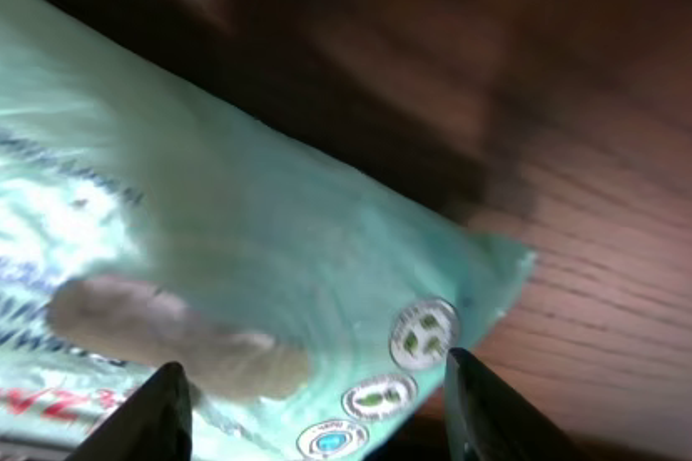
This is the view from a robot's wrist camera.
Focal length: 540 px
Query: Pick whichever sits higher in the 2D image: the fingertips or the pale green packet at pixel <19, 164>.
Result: the pale green packet at pixel <19, 164>
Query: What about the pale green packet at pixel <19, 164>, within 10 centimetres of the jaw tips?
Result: yes
